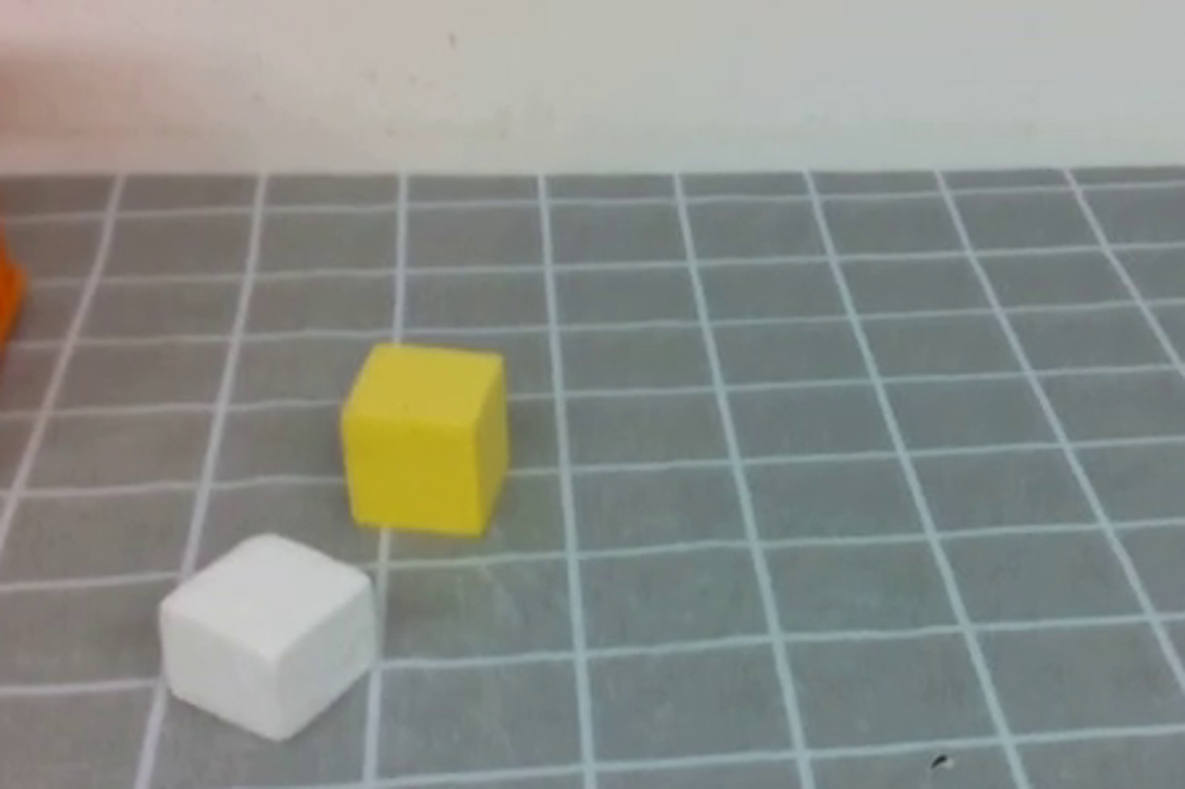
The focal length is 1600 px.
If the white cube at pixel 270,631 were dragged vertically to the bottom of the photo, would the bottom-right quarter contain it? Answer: no
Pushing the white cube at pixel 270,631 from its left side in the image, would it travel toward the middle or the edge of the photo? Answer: the middle
